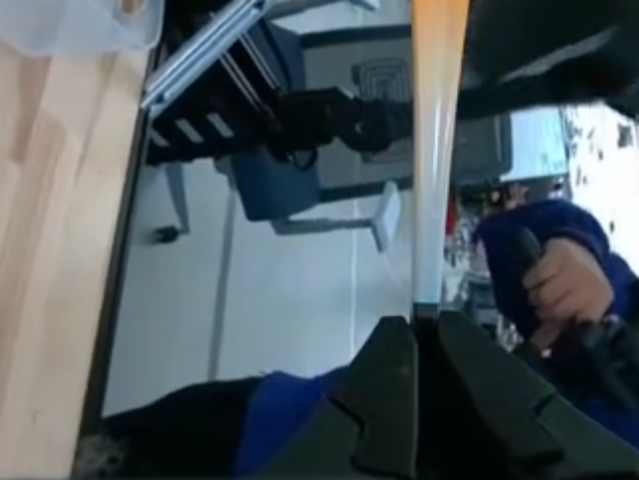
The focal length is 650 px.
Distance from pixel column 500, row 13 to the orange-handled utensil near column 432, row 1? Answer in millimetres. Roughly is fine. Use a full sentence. A string stretched from the orange-handled utensil near column 432, row 1 to pixel column 500, row 13 would measure 73mm.
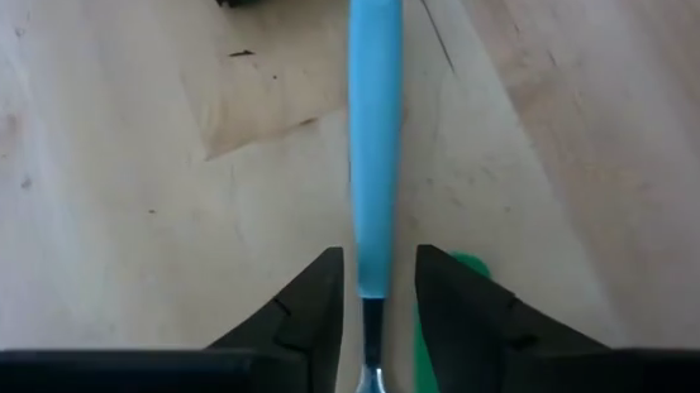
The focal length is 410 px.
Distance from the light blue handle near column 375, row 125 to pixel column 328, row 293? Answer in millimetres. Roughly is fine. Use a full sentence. A string stretched from pixel column 328, row 293 to the light blue handle near column 375, row 125 would measure 52mm.
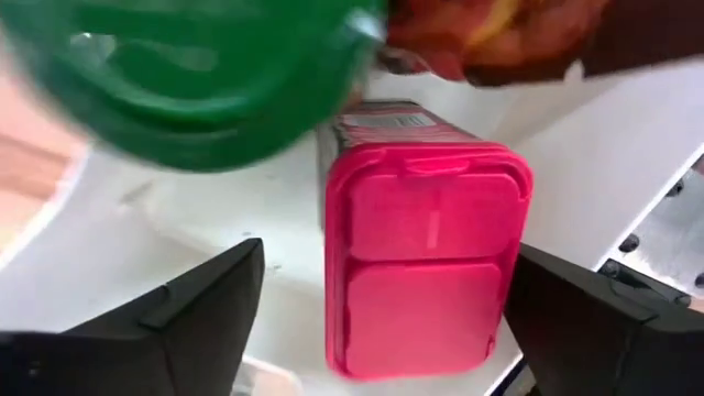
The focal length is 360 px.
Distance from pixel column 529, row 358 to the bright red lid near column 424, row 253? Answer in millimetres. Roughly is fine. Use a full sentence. A string stretched from the bright red lid near column 424, row 253 to pixel column 529, row 358 would measure 45mm.
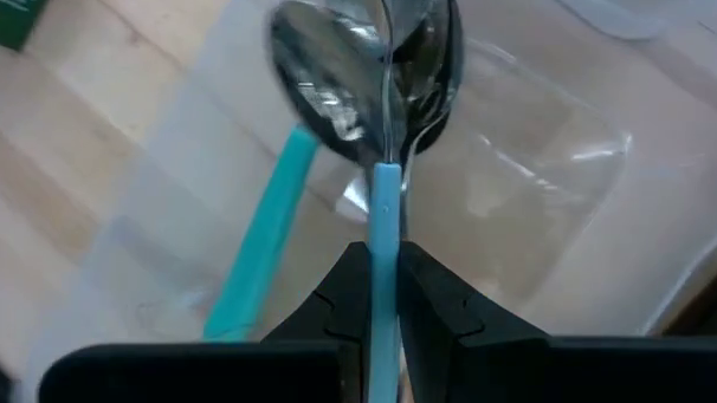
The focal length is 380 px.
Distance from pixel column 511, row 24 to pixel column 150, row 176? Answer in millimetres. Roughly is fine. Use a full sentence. A string stretched from pixel column 150, row 176 to pixel column 511, row 24 would measure 181mm.
